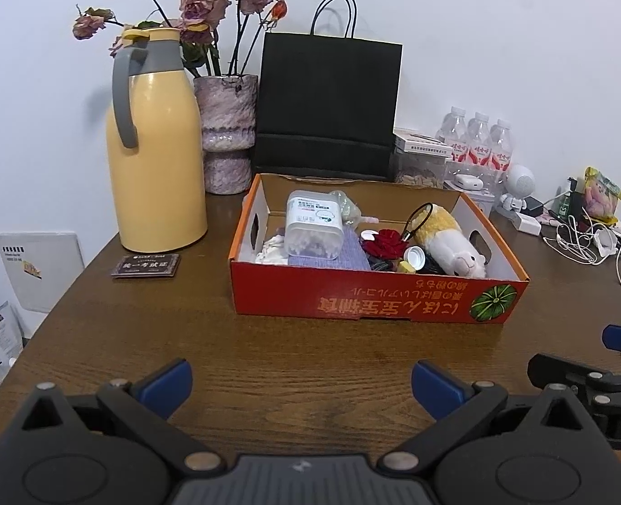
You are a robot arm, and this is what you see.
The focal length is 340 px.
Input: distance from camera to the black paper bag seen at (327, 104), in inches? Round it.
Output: 23 inches
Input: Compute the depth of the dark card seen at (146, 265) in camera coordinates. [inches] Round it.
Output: 16 inches
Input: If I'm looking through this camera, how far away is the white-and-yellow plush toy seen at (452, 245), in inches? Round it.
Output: 15 inches
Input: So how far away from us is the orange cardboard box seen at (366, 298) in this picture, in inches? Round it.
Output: 13 inches
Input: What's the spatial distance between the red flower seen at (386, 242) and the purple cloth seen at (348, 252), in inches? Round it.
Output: 2 inches
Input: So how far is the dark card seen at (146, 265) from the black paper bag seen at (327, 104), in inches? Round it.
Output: 16 inches
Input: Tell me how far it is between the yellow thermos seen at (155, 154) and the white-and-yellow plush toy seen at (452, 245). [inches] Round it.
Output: 15 inches
